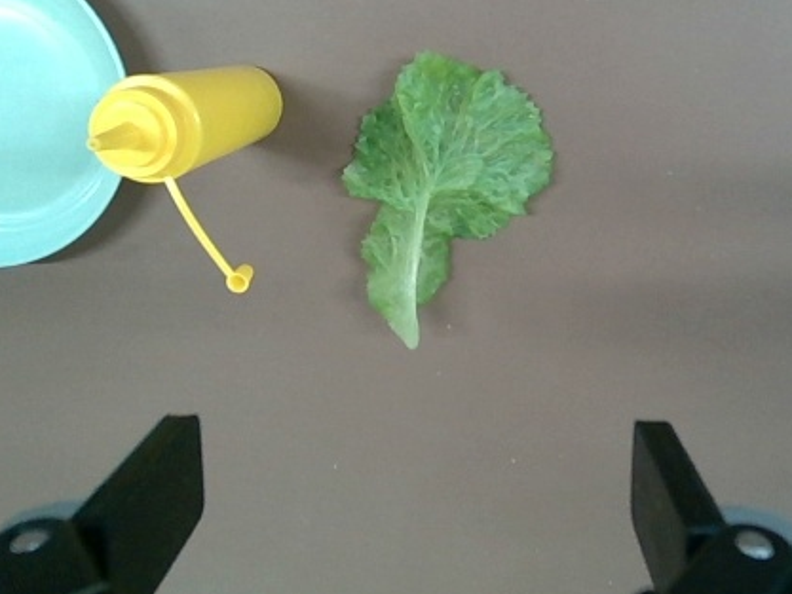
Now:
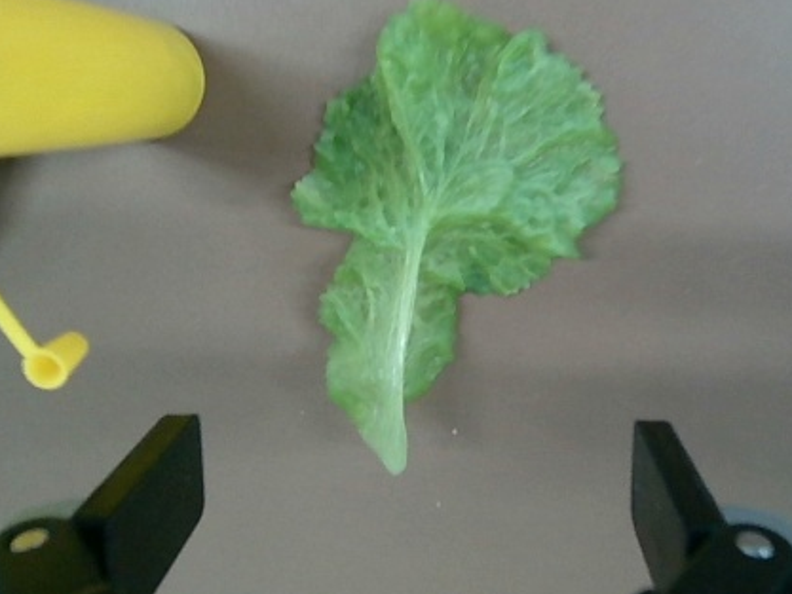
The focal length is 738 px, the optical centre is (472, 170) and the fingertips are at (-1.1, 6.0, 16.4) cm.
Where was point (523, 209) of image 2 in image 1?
[489, 185]
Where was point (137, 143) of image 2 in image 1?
[244, 147]
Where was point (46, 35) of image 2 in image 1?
[217, 101]
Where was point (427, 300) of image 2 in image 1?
[429, 242]
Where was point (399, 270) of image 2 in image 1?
[412, 224]
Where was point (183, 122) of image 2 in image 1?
[269, 131]
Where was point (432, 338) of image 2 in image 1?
[432, 267]
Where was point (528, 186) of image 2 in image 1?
[493, 170]
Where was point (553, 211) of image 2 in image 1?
[508, 186]
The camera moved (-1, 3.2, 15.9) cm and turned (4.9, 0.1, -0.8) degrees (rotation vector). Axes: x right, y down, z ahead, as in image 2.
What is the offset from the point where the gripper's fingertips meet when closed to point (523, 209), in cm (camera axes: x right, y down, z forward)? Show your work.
Same point in image 1: (489, 185)
Lens distortion: small
Corrected for the turn = (489, 185) rotated by (-4.9, -0.1, 0.8) degrees = (487, 249)
Disparity in y = 249 − 209 = 40 px
Pixels from centre = 249 − 170 = 79 px
Depth = (focal length × move down − pixels from centre × move ahead) / disparity = (738 × 3.2 − 79 × 15.9) / 40 = (2361.6 − 1256.1) / 40 = 1105.5 / 40 = 27.6 cm
Right of the camera = (x − centre x) × depth / focal length = (523 − 472) × 27.6 / 738 = 1.9 cm
Down from the camera = (y − centre y) × depth / focal length = (209 − 170) × 27.6 / 738 = 1.5 cm
From the fingertips = (right, down, depth) − fingertips = (1.9, 1.5, 27.6) − (-1.1, 6.0, 16.4) = (3.0, -4.5, 11.2) cm
Between the fingers? no
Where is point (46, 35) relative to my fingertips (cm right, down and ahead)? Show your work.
Same point in image 1: (217, 101)
Lens distortion: small
Corrected for the turn = (217, 101) rotated by (-4.9, -0.1, 0.8) degrees = (217, 161)
Disparity in x = 217 − 46 = 171 px
Pixels from centre = 217 − 472 = -255 px
Depth = (focal length × move right − pixels from centre × move ahead) / disparity = (738 × (-1) − (-255) × 15.9) / 171 = (-738 − (-4054.5)) / 171 = 3316.5 / 171 = 19.4 cm
Right of the camera = (x − centre x) × depth / focal length = (46 − 472) × 19.4 / 738 = -11.2 cm
Down from the camera = (y − centre y) × depth / focal length = (35 − 170) × 19.4 / 738 = -3.5 cm
From the fingertips = (right, down, depth) − fingertips = (-11.2, -3.5, 19.4) − (-1.1, 6.0, 16.4) = (-10.1, -9.5, 3.0) cm
Between the fingers? no
